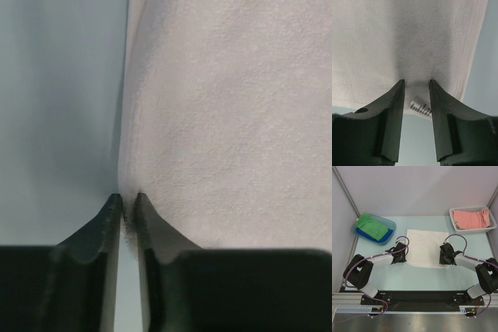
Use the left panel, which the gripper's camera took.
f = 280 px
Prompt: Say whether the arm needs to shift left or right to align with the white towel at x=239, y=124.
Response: right

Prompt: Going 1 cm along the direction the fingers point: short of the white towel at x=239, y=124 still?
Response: Yes.

